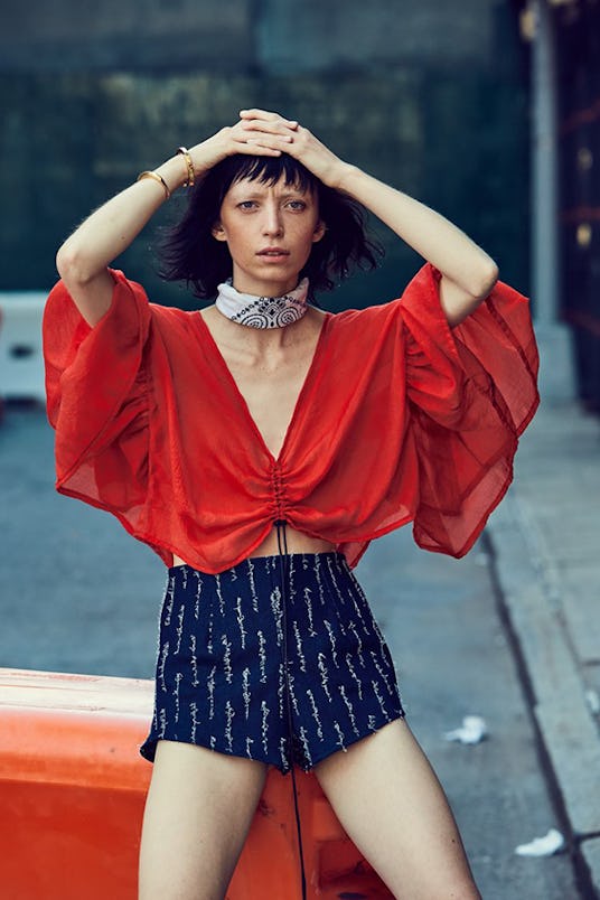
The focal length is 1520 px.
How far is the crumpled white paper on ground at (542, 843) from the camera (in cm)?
453.1
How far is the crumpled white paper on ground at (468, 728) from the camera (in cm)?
546.1
